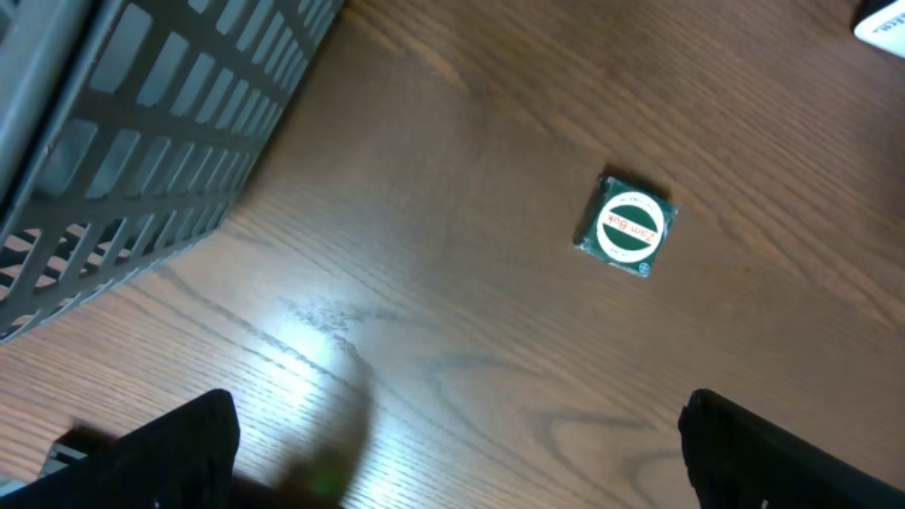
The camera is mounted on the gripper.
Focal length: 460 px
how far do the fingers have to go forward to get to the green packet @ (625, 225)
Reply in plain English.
0.265 m from the fingertips.
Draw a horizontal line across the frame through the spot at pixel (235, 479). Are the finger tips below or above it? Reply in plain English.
The finger tips appear above the spot at pixel (235, 479) in the frame.
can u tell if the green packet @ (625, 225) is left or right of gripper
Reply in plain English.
Going by the photo, right.
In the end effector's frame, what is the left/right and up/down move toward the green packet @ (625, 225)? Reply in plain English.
Move 0.134 m right and 0.065 m down.
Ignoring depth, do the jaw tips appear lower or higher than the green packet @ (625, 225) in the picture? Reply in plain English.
In the picture, the jaw tips appear lower than the green packet @ (625, 225).
